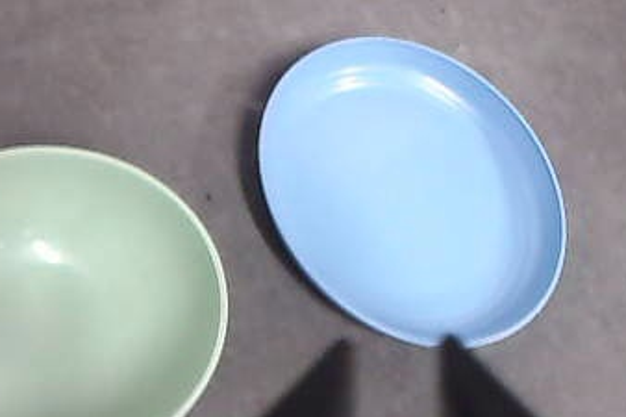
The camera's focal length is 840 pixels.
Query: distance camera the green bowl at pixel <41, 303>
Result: 0.379 m
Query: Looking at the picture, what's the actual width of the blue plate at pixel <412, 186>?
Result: 0.197 m
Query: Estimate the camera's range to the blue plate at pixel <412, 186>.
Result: 0.505 m
